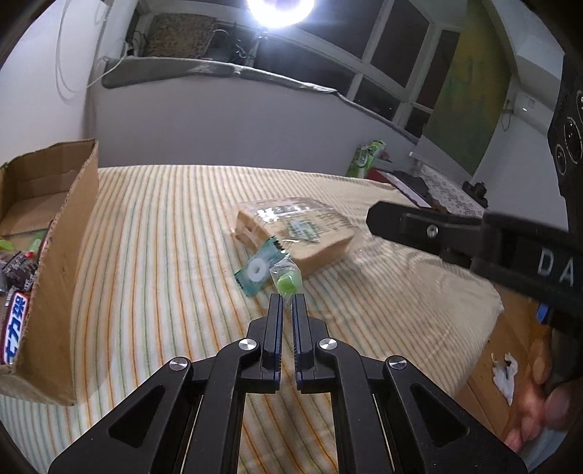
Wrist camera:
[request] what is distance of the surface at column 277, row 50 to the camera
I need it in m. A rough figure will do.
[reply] approximately 1.04 m
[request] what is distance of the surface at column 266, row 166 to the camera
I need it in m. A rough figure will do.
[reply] approximately 0.81 m
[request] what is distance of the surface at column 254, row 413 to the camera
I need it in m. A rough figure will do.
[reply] approximately 0.10 m
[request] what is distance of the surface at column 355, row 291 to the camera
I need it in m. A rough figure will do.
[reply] approximately 0.20 m
